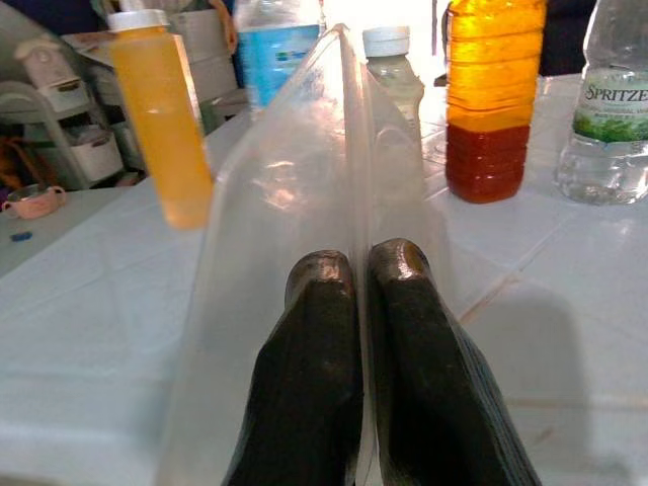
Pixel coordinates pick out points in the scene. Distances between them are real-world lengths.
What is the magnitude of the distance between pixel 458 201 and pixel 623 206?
0.113 meters

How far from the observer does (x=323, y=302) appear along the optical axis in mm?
69

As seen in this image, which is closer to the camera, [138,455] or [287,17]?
[138,455]

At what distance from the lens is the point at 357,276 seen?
0.092 meters

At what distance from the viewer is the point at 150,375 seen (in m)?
0.200

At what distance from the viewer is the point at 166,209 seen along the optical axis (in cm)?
33.8

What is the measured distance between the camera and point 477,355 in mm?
63

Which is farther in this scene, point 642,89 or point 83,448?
point 642,89

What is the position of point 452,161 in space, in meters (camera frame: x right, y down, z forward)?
(0.105, -0.063, 0.334)

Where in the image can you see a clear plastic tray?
(305, 172)

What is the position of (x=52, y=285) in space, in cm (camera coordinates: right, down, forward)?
(-19.3, 3.3, 28.5)

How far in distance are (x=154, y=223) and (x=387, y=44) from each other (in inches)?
9.47

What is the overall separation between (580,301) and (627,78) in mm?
160

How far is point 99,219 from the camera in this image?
37.7 centimetres

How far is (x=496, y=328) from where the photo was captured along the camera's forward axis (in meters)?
0.207

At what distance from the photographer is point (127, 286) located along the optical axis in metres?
0.273

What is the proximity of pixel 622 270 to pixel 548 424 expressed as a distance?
0.122 metres
